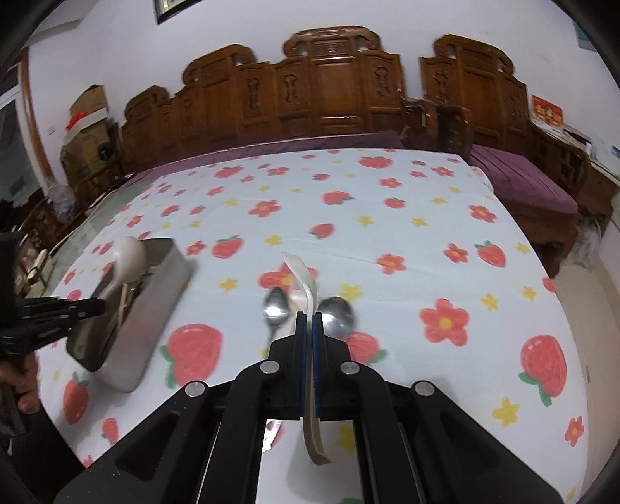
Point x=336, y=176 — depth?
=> 47.1 cm
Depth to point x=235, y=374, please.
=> 20.0 cm
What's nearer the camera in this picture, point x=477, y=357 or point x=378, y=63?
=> point x=477, y=357
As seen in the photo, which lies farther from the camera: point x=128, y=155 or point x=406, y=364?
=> point x=128, y=155
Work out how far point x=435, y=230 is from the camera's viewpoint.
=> 30.9 cm
